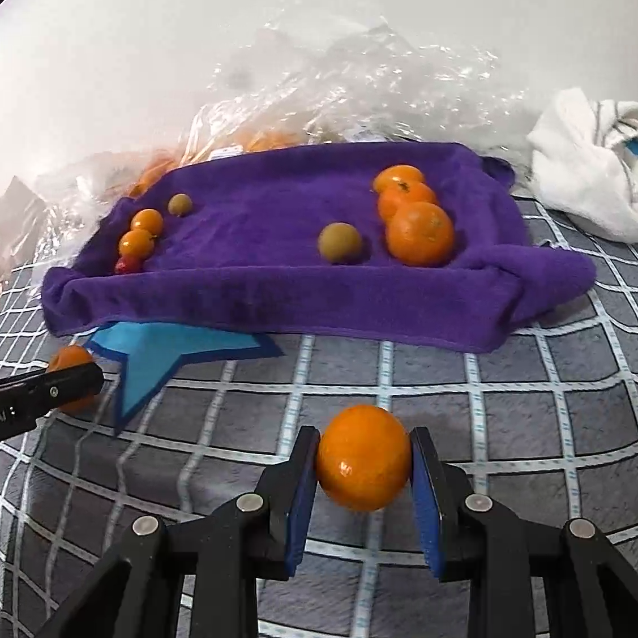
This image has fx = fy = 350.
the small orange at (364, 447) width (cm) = 3
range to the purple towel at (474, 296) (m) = 0.16
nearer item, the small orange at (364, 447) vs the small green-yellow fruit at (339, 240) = small orange
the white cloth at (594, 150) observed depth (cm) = 20
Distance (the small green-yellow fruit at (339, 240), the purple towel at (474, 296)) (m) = 0.10
